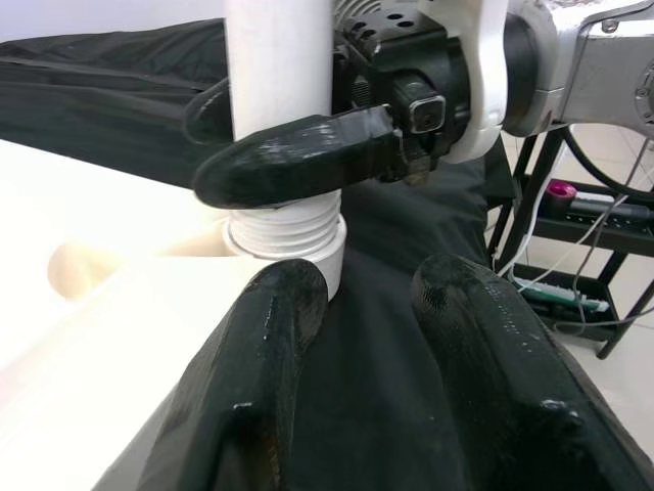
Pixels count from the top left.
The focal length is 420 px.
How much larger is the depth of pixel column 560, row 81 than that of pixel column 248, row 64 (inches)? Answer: 0.8 in
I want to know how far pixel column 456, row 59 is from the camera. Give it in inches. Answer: 5.4 in
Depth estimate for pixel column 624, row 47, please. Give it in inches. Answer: 6.0 in
